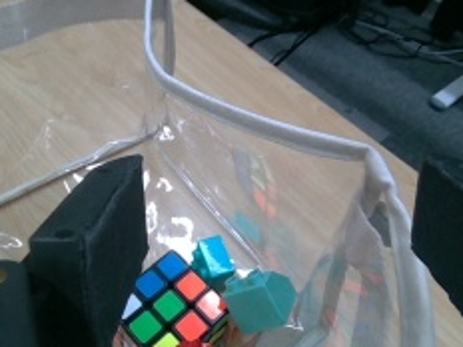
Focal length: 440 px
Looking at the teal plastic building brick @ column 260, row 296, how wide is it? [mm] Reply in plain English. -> Measured across, the teal plastic building brick @ column 260, row 296 comes to 43mm.
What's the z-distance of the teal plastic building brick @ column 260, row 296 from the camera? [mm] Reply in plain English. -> The estimated depth of the teal plastic building brick @ column 260, row 296 from the camera is 259mm.
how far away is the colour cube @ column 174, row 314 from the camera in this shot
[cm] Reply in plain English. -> Relative to the camera, the colour cube @ column 174, row 314 sits at a depth of 25.8cm.
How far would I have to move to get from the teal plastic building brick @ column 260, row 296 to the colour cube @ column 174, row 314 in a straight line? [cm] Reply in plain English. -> Between the teal plastic building brick @ column 260, row 296 and the colour cube @ column 174, row 314, the distance is 5.2cm.
